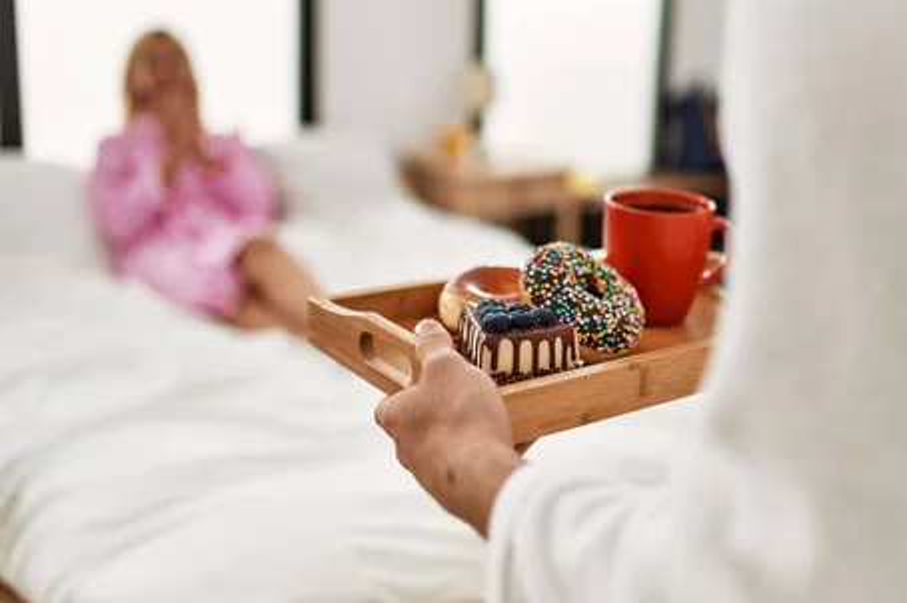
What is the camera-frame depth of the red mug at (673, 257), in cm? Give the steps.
Edges: (665, 188), (665, 327)
True size across the line of sight ≈ 12.1 cm
Size in pixels = 327 - 188 = 139 px
Focal length ≈ 1090 px
Depth = focal length * true size / size in pixels = 1090 * 12.1 / 139 = 94.9 cm
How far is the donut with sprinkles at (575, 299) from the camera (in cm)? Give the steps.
Edges: (532, 254), (638, 341)
True size across the line of sight ≈ 11.4 cm
Size in pixels = sqrt((638 - 532)^2 + (341 - 254)^2) = 137 px
Depth = focal length * true size / size in pixels = 1090 * 11.4 / 137 = 90.7 cm
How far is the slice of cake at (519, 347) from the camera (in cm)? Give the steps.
Edges: (458, 341), (578, 341)
True size across the line of sight ≈ 9.0 cm
Size in pixels = 578 - 458 = 120 px
Depth = focal length * true size / size in pixels = 1090 * 9.0 / 120 = 81.8 cm
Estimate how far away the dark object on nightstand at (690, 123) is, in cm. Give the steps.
Edges: (691, 85), (691, 172)
True size across the line of sight ≈ 36.0 cm
Size in pixels = 172 - 85 = 87 px
Depth = focal length * true size / size in pixels = 1090 * 36.0 / 87 = 451.0 cm
